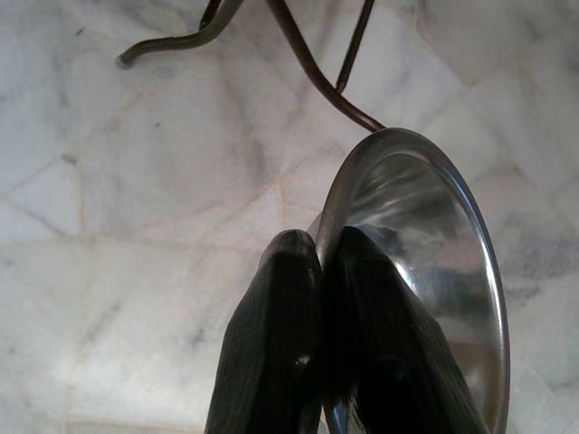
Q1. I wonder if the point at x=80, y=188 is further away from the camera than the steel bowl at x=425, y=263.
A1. yes

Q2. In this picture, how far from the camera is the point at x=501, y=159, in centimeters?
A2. 80.8 cm

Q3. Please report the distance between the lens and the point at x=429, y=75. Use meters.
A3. 0.825 m

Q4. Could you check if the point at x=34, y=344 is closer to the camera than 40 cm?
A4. no

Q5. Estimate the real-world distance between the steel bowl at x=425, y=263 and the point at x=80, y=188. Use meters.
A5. 0.746 m

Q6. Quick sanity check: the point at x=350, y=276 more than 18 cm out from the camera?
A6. no

